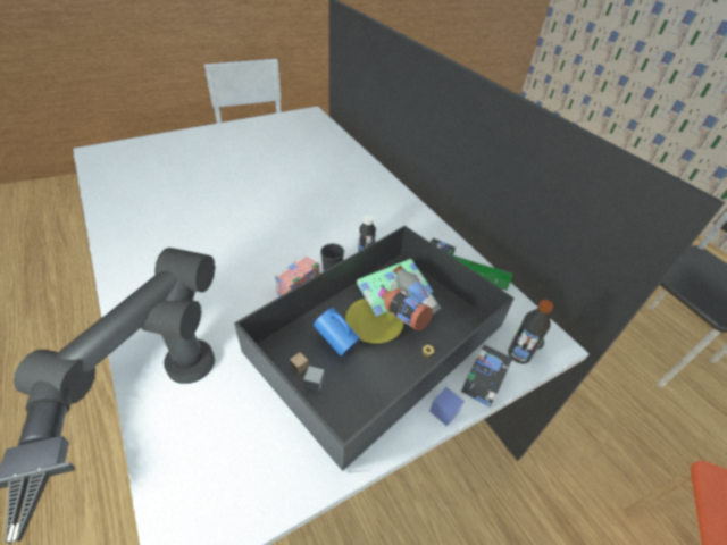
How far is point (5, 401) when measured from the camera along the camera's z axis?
1.785 metres

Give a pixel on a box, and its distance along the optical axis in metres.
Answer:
(295,274), 1.184 metres

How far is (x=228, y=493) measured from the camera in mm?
843

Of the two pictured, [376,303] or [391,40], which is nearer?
[376,303]

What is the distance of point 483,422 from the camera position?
6.033 ft

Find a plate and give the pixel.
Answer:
[373,324]

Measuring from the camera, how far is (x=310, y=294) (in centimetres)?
114.8

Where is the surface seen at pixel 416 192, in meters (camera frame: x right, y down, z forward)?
(0.221, -0.336, 1.756)

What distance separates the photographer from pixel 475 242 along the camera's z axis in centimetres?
152.3

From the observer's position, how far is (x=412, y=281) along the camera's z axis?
115.1 cm

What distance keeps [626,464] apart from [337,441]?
154.9cm

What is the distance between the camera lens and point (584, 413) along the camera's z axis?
1898 millimetres

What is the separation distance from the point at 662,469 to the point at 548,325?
128.4 centimetres

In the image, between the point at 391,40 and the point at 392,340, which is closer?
the point at 392,340

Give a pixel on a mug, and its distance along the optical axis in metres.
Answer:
[336,332], 1.048 metres

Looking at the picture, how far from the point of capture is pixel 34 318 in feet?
6.890

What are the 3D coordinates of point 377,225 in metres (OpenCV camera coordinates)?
(0.051, -0.168, 1.493)

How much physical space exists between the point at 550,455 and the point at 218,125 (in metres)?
2.074

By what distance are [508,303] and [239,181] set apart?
43.95 inches
